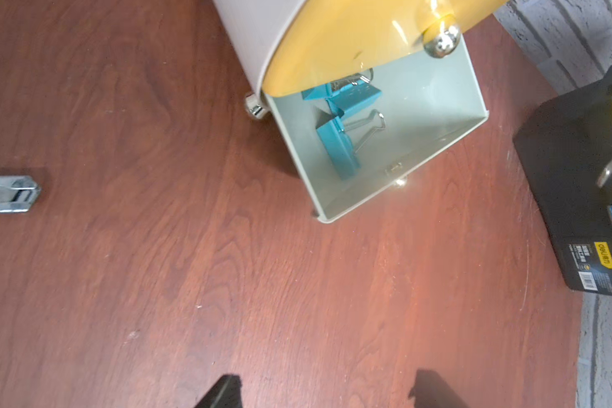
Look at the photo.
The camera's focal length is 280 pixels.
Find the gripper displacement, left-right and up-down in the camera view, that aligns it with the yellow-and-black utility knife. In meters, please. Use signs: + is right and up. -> [-0.191, 0.027]
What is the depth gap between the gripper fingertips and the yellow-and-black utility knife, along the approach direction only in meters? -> 0.091
